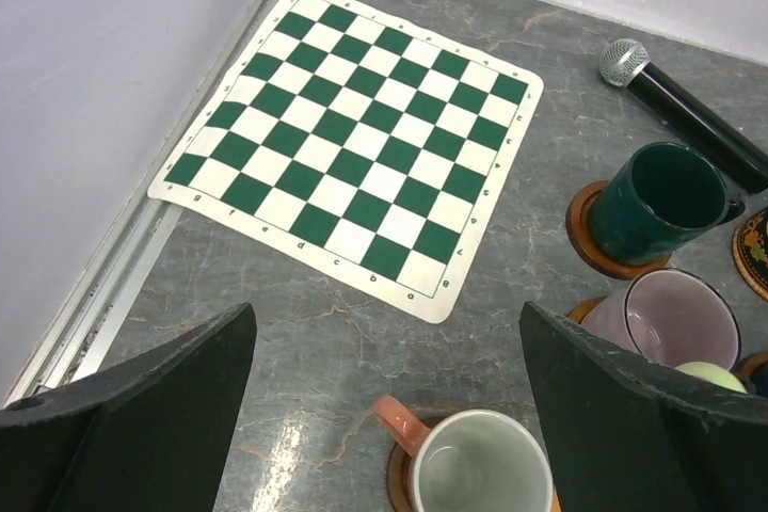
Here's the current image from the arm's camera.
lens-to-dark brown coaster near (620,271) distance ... 44.2cm
